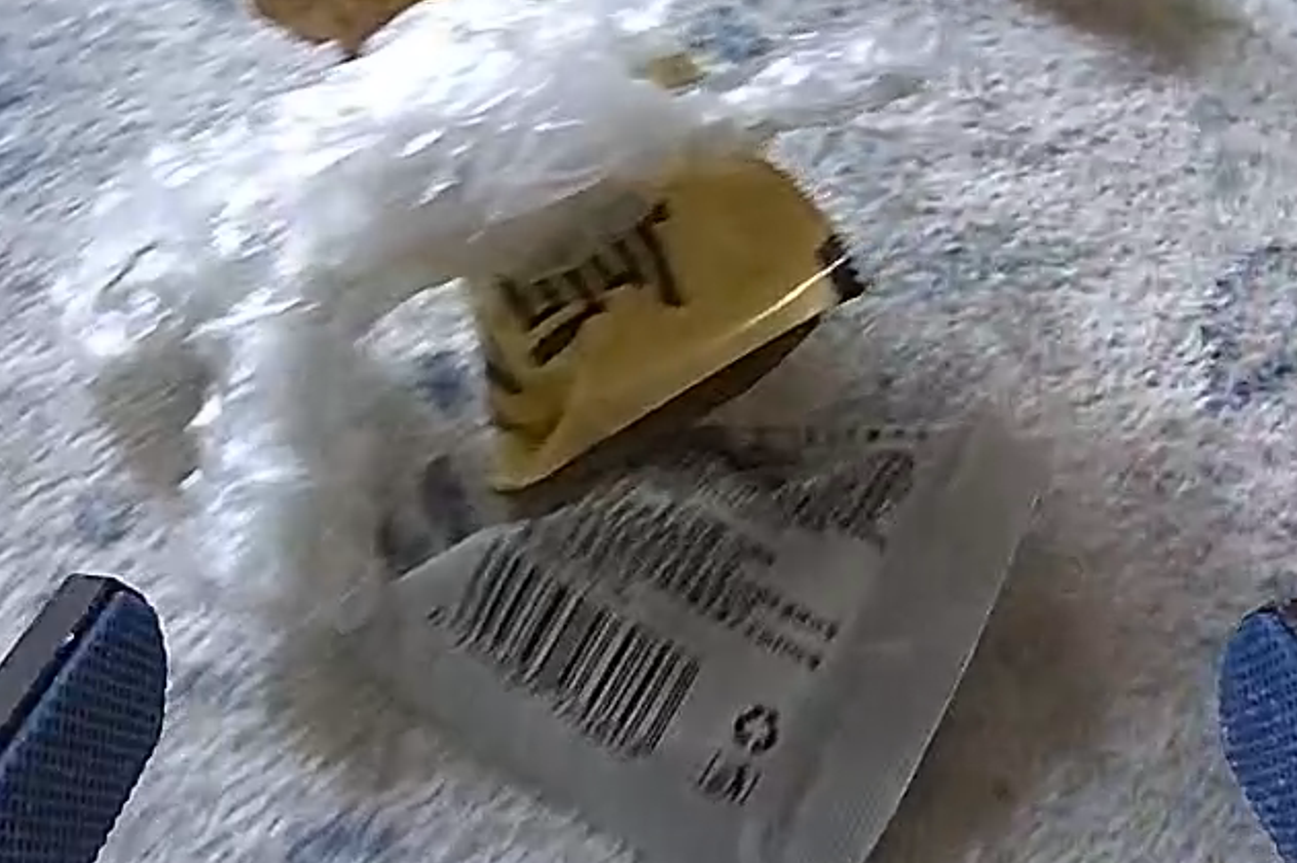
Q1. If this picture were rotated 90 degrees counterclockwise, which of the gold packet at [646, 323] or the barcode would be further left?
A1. the gold packet

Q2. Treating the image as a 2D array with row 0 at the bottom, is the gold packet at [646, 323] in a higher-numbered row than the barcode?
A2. yes

